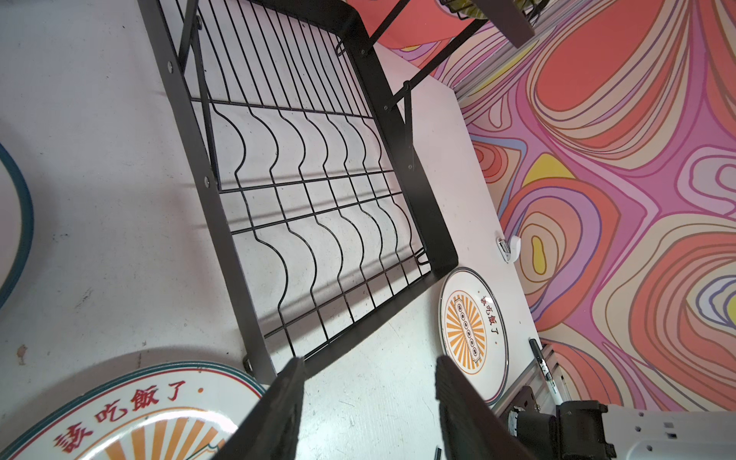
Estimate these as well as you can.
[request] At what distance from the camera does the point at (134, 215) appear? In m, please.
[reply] 0.206
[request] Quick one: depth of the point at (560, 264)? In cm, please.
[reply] 65.0
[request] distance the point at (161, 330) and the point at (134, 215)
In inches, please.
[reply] 3.5
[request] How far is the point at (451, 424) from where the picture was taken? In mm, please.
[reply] 79
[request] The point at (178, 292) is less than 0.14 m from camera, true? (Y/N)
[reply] N.
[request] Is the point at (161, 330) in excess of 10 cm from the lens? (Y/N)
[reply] Y.
